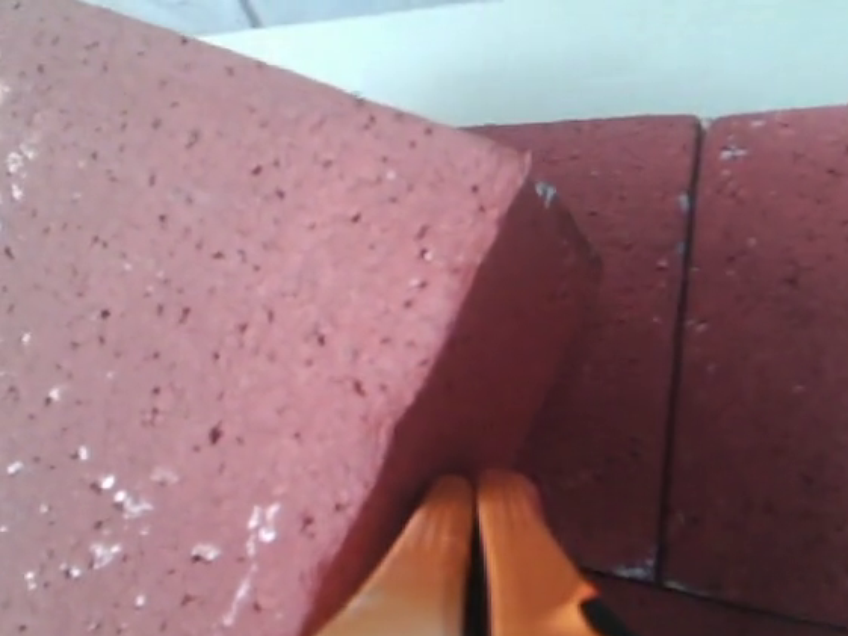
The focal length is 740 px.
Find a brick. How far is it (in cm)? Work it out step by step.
Location: (821, 494)
Edge pixels: (817, 111), (817, 620)
Size in the image = 620 − 111 = 509 px
True size ≈ 11.5 cm
Depth = focal length × true size / size in the image = 740 × 11.5 / 509 = 16.7 cm
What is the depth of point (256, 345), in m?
0.113
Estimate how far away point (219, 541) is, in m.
0.107
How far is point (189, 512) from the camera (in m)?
0.110
